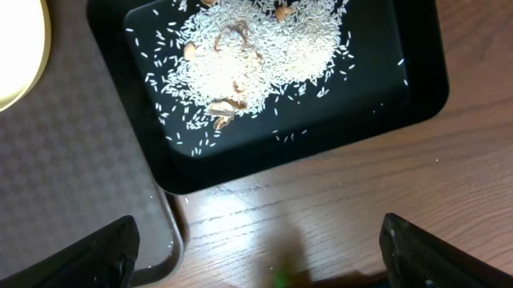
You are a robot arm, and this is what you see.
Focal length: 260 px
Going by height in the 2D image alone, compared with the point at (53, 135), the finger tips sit lower.
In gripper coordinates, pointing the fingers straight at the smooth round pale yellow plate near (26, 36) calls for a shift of 21.5cm left and 6.2cm up.
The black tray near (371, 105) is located 21.7cm from the end effector's fingertips.
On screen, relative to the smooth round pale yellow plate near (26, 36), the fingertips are lower.
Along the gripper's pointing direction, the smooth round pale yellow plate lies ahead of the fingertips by 18.8cm.
